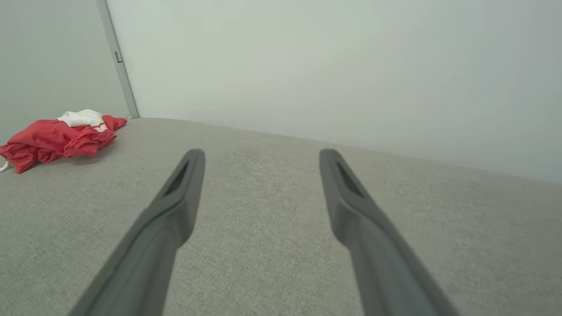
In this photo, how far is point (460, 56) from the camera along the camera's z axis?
0.509m

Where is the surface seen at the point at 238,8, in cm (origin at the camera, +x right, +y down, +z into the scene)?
(-10.0, -35.6, 65.9)

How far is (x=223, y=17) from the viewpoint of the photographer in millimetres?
686

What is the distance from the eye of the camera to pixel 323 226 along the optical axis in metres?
0.303

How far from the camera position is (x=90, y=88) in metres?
0.863

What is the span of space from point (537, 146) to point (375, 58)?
1.046ft

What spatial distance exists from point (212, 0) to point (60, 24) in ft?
1.537

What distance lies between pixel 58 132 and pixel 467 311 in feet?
1.820

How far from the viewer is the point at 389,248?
0.070 metres

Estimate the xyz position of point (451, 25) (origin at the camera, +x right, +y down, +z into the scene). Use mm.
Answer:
(292, -228, 495)

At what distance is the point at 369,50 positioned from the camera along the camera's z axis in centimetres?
57.2

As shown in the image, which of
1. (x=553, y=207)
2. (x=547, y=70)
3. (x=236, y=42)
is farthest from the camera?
(x=236, y=42)

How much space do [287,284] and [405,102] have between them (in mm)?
469

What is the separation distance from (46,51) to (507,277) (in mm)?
1050

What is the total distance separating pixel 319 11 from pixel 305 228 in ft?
1.539

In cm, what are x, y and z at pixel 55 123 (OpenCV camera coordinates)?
(-37.0, -5.6, 43.7)

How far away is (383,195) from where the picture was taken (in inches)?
13.65

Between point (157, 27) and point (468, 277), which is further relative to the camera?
point (157, 27)

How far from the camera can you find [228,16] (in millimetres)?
679

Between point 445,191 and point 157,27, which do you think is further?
point 157,27

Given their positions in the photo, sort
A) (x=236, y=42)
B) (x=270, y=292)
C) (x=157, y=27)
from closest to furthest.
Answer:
(x=270, y=292) → (x=236, y=42) → (x=157, y=27)

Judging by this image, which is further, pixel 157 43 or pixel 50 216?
pixel 157 43

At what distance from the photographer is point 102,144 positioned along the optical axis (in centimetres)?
48.3
